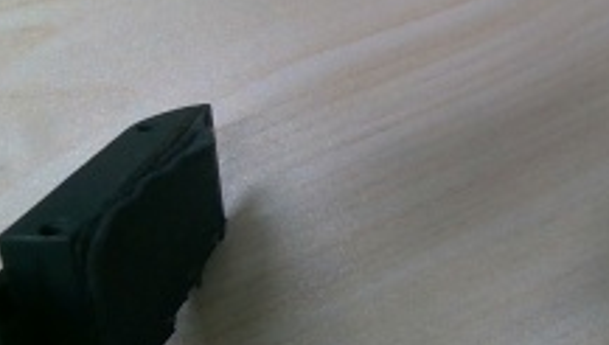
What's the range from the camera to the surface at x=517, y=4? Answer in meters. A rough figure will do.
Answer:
Close to 0.12 m.
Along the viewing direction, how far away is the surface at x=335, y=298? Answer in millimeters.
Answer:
Somewhere near 103 mm.
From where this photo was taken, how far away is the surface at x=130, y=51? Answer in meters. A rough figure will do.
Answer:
I'd estimate 0.13 m.
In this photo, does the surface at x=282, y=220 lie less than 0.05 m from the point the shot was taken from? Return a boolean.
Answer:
false
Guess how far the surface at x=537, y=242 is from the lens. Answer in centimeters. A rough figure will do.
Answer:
It's roughly 10 cm from the lens.
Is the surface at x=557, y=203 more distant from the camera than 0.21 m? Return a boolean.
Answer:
false
